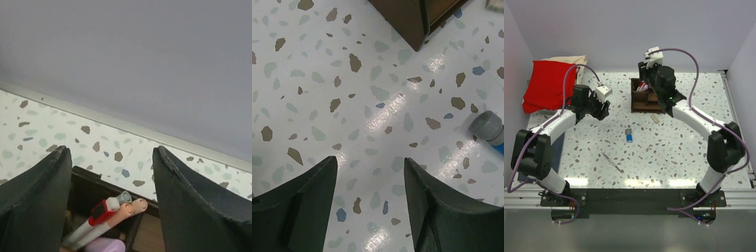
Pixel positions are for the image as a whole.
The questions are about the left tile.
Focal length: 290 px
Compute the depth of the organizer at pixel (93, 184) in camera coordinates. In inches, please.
11.9 in
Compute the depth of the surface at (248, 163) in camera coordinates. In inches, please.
20.5 in
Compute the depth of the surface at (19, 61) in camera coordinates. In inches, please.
20.9 in
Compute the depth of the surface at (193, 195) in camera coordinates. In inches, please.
3.4 in
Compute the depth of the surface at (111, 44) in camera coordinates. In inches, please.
17.3 in
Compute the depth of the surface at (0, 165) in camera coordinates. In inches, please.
17.8 in
